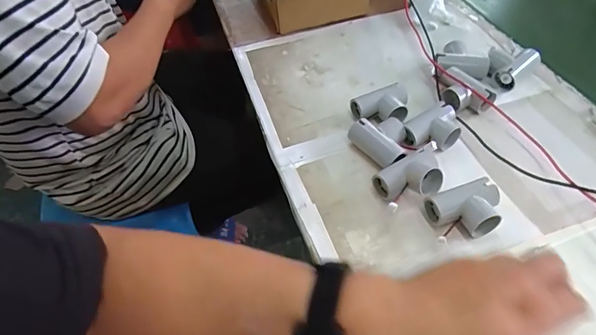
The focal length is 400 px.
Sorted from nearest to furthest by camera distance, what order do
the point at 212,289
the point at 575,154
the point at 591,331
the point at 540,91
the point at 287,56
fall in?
the point at 212,289 < the point at 591,331 < the point at 575,154 < the point at 540,91 < the point at 287,56

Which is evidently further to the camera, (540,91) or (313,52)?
(313,52)

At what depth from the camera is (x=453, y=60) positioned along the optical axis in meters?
0.591

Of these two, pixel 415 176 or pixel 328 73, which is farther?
pixel 328 73

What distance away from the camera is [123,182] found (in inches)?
27.96

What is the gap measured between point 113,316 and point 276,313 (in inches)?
4.49

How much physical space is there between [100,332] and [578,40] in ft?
4.889

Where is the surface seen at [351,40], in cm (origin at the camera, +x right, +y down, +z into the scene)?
(9.1, -21.8, 67.8)

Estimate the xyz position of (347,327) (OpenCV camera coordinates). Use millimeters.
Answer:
(32, 103, 253)

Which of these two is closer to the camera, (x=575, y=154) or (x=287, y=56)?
(x=575, y=154)

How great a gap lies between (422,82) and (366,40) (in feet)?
0.434

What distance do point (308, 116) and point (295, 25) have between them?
0.231 meters

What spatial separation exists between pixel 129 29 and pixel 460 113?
524mm

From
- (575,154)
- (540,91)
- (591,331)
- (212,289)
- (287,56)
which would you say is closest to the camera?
(212,289)

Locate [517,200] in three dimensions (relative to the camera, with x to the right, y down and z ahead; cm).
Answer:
(24.9, 3.7, 45.0)

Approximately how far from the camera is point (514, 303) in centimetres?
25.2

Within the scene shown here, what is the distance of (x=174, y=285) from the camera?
10.45 inches

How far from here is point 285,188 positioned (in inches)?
19.54

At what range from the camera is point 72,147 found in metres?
0.640

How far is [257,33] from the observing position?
0.718m

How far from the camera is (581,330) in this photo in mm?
356

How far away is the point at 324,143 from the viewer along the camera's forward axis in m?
0.533
